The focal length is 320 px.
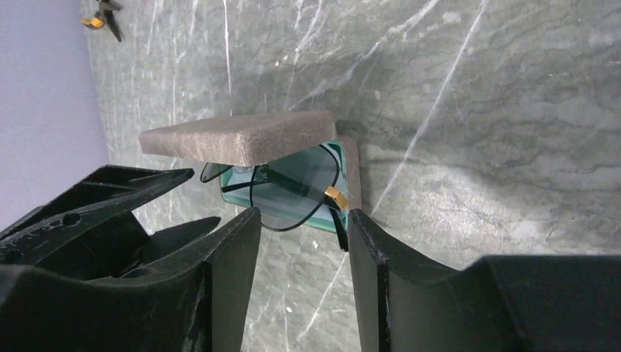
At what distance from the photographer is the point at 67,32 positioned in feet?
1.96

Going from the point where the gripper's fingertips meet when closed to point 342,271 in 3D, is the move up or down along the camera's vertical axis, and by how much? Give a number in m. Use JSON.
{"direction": "down", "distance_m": 0.056}

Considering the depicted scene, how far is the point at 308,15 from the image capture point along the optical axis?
0.21 m

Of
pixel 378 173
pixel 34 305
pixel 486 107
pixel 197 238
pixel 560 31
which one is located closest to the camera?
pixel 34 305

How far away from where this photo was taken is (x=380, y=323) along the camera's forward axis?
7.4 cm

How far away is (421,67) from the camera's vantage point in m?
0.17

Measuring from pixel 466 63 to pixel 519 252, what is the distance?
0.310 ft

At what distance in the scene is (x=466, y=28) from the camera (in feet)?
0.48

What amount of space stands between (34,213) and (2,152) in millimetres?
550

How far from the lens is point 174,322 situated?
0.196 feet

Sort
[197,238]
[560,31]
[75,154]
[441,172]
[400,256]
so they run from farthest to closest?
[75,154] > [197,238] > [441,172] > [560,31] > [400,256]

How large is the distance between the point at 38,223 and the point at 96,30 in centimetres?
48.7

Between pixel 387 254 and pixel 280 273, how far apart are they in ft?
0.78

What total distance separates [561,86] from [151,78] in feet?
1.45

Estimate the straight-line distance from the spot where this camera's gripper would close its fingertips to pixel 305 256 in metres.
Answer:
0.13

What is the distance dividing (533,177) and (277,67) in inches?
7.18

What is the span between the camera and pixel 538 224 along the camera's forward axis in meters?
0.14

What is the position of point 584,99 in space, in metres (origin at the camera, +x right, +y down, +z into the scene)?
(0.106, -0.029, 0.123)

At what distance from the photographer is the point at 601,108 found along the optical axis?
4.75 inches

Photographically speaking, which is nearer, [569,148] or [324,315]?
[569,148]

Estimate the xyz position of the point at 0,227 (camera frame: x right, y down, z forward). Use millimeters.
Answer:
(-607, 102, 605)

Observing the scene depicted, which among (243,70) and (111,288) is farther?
(243,70)

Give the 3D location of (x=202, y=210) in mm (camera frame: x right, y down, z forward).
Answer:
(-144, 46, 402)

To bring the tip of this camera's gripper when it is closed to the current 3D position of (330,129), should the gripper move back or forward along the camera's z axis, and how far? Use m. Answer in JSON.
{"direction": "forward", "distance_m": 0.033}

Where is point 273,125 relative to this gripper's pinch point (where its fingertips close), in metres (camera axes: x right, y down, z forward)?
(-0.015, -0.042, 0.007)

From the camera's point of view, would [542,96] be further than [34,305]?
Yes

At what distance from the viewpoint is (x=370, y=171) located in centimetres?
20.4
